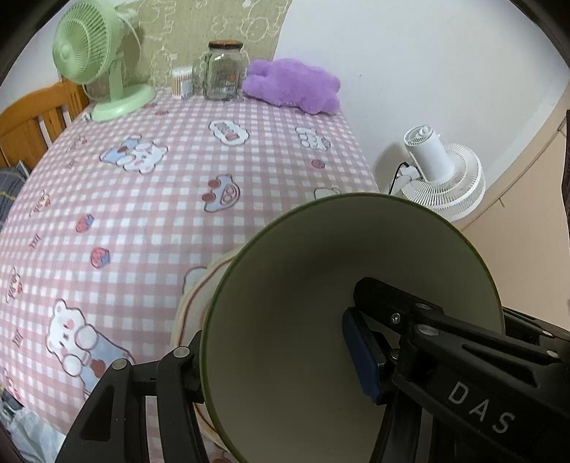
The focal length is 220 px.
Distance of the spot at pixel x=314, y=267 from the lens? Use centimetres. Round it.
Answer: I'd say 11 cm.
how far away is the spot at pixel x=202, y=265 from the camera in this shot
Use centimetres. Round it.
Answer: Looks like 22 cm.
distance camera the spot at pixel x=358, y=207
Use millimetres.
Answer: Approximately 94 mm.
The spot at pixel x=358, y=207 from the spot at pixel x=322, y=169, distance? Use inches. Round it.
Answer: That's roughly 11 in.
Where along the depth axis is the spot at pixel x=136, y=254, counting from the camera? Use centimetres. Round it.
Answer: Close to 21 cm.
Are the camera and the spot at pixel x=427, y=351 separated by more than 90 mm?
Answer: no
